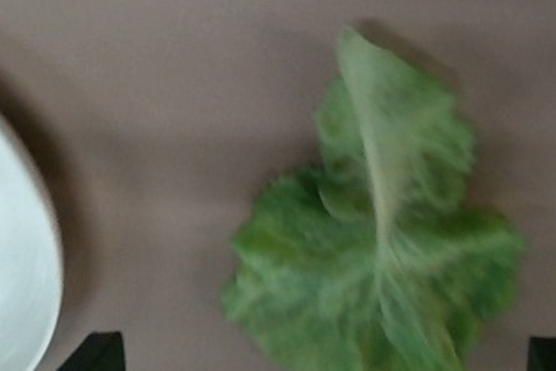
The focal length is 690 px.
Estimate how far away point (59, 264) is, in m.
0.272
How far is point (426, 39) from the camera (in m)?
0.250
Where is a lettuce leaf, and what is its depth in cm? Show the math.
Pixel: (368, 283)
Edge pixels: (277, 180), (507, 303)
Size in the image = sqrt((507 - 277)**2 + (303 - 180)**2) = 261 px
Physical size ~ 10.8 cm
Distance from the camera = focal length * physical size / size in the image = 690 * 10.8 / 261 = 28.6 cm
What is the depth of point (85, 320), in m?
0.310
